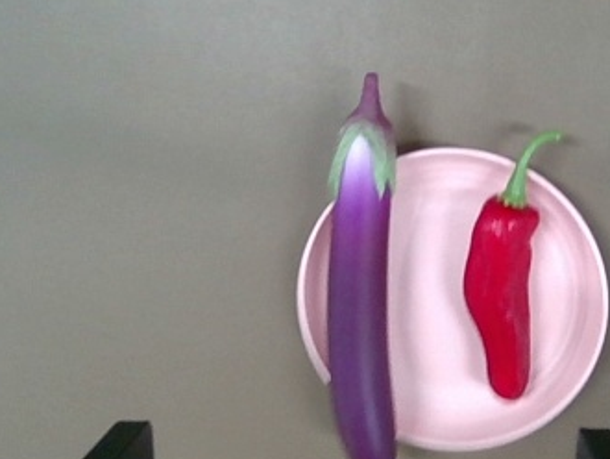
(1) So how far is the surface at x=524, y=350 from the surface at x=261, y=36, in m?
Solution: The segment joining the surface at x=524, y=350 and the surface at x=261, y=36 has a length of 0.267 metres.
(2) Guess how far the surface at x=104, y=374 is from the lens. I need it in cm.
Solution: In this image, the depth of the surface at x=104, y=374 is roughly 56.2 centimetres.
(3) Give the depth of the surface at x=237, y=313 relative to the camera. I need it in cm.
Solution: In camera coordinates, the surface at x=237, y=313 has a depth of 52.3 centimetres.
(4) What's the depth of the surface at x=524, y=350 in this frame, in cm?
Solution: The range from the camera to the surface at x=524, y=350 is 44.5 centimetres.
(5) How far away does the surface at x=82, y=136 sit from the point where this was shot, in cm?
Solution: The z-distance from the camera to the surface at x=82, y=136 is 52.8 centimetres.
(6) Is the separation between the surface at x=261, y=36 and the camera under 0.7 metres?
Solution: Yes.
